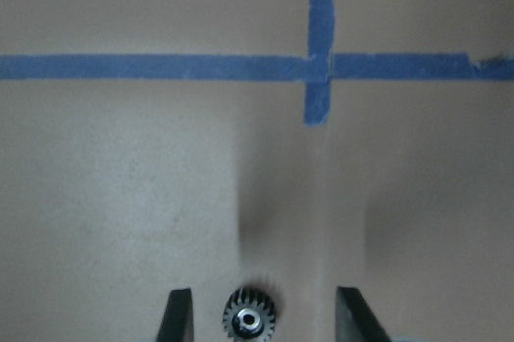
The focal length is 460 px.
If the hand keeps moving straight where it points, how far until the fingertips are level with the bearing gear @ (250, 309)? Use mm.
Approximately 26 mm.

